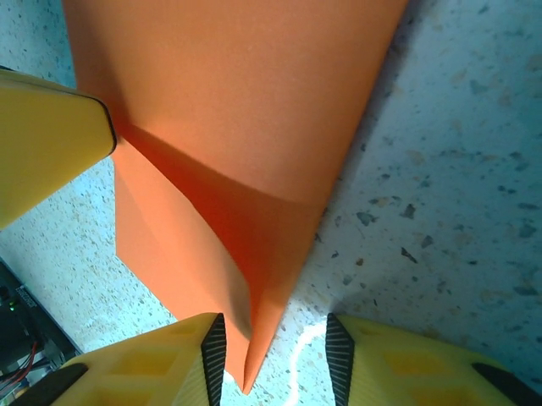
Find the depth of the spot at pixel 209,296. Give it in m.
0.125 m
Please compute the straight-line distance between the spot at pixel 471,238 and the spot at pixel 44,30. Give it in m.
0.179 m
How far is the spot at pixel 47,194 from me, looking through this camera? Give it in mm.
81 mm
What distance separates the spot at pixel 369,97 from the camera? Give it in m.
0.066 m
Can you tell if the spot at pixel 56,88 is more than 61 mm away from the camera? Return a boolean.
True
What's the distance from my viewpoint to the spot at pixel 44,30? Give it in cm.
14.3 cm
